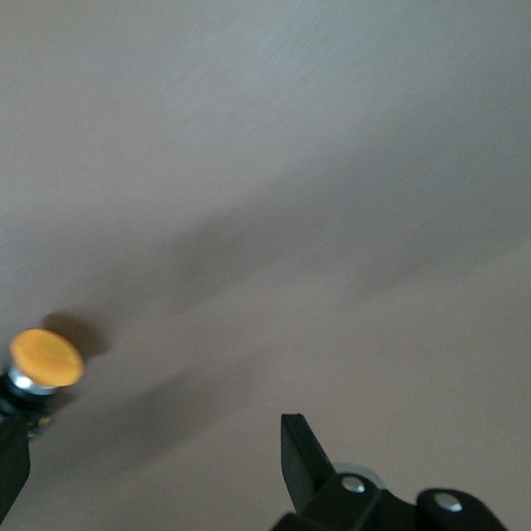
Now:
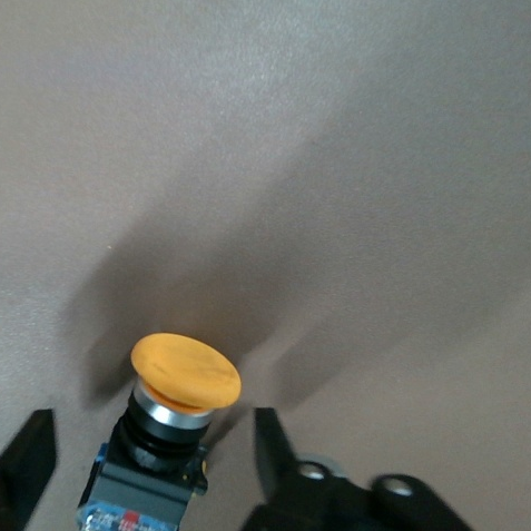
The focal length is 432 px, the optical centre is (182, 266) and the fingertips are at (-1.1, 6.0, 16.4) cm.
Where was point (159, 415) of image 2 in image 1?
[21, 383]
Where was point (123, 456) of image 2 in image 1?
out of view
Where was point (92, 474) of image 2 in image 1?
out of view
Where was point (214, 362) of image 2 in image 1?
[66, 357]
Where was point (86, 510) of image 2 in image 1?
out of view
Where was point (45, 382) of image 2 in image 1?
out of view
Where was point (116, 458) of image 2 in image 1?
out of view
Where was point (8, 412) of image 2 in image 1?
out of view
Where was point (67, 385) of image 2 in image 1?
out of view
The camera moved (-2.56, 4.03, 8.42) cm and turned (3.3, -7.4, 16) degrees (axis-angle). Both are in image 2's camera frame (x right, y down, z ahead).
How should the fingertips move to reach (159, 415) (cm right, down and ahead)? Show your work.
In image 1: (21, 383)
Lens distortion: small
Without the rotation = (21, 383) rotated by (-3.3, 7.4, -16) degrees = (119, 437)
Shift in x = 119 - 159 = -40 px
Pixels from centre = 119 - 182 = -63 px
Depth = (focal length * move right - pixels from centre * move ahead) / shift = (432 * (-2.56) - (-63) * 8.42) / (-40) = (-1105.92 - (-530.46)) / (-40) = -575.46 / (-40) = 14.4 cm
Right of the camera = (x - centre x) * depth / focal length = (159 - 182) * 14.4 / 432 = -0.8 cm
Down from the camera = (y - centre y) * depth / focal length = (415 - 266) * 14.4 / 432 = 5.0 cm
Offset = (right, down, depth) - fingertips = (-0.8, 5.0, 14.4) - (-1.1, 6.0, 16.4) = (0.3, -1.0, -2.0) cm
Is that point where the fingertips would close? maybe
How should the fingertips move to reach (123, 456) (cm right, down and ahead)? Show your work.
In image 1: out of view, so can't triangulate
Depth by eye: about 14.6 cm
Right of the camera = (x - centre x) * depth / focal length = (123 - 182) * 14.6 / 432 = -2.0 cm
Down from the camera = (y - centre y) * depth / focal length = (456 - 266) * 14.6 / 432 = 6.4 cm
Offset = (right, down, depth) - fingertips = (-2.0, 6.4, 14.6) - (-1.1, 6.0, 16.4) = (-0.9, 0.4, -1.8) cm
Is that point where the fingertips would close? yes
